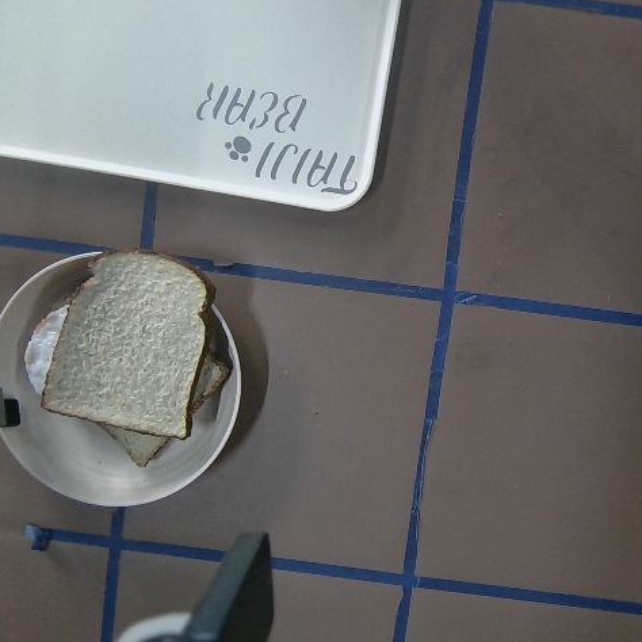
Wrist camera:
<question>Would taping a card over the left half of the image leave the plate at 64,451 mostly uncovered?</question>
<answer>no</answer>
<question>After exchanging the two side halves of this picture, would the left half contain the part of the plate at 64,451?</question>
<answer>no</answer>
